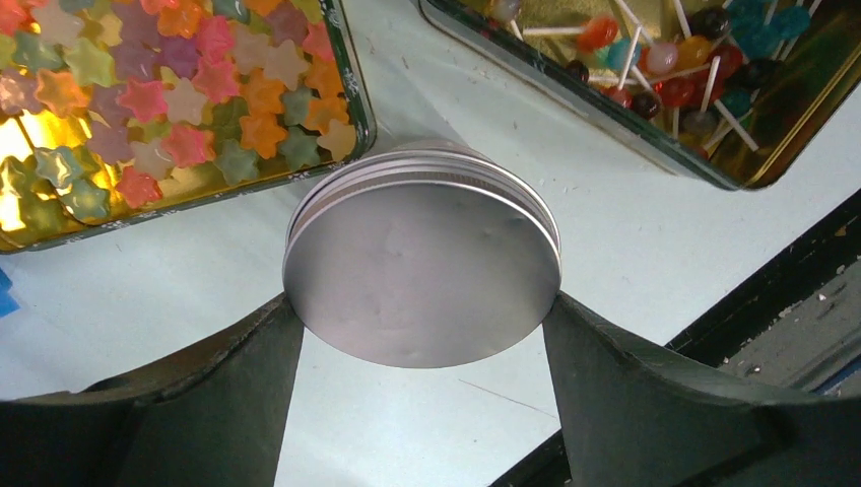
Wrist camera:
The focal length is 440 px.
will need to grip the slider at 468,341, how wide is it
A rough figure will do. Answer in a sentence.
I don't see any slider in this image.
